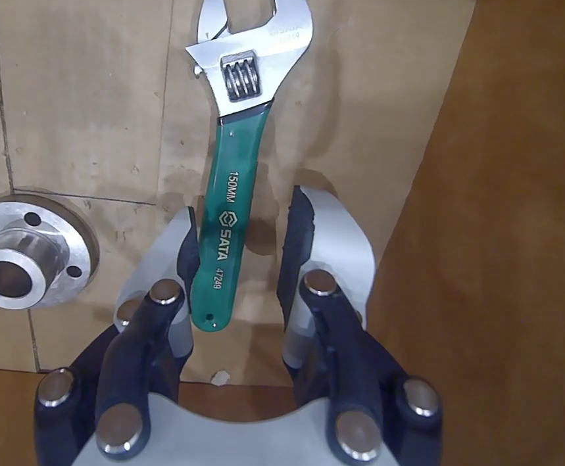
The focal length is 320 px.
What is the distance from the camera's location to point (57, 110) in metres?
0.108

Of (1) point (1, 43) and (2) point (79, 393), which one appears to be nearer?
(2) point (79, 393)

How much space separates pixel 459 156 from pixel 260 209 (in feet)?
0.265

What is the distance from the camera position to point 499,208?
103 millimetres

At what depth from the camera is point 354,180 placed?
14.3 cm

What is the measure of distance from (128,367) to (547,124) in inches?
4.87

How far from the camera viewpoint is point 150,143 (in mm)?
121

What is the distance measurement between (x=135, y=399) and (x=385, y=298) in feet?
0.412

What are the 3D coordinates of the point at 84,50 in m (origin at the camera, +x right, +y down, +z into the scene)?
(-0.072, -0.066, 0.102)

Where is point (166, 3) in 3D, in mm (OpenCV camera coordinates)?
(-41, -80, 101)

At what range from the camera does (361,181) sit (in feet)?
0.474

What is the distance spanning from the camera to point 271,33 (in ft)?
0.341

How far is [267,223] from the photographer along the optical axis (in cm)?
14.6

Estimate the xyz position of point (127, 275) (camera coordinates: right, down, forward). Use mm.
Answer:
(-75, 21, 145)

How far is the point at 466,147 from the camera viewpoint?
0.118 m

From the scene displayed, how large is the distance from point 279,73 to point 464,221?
84 millimetres

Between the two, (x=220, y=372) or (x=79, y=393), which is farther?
(x=220, y=372)

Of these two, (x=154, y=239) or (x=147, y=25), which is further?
(x=154, y=239)

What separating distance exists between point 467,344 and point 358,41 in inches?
4.49

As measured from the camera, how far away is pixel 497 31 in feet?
0.346

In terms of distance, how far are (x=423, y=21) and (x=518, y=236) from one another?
3.39 inches

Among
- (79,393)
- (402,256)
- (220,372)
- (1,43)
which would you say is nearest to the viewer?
(79,393)

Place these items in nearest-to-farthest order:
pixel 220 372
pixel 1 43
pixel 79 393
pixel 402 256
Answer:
pixel 79 393
pixel 1 43
pixel 402 256
pixel 220 372
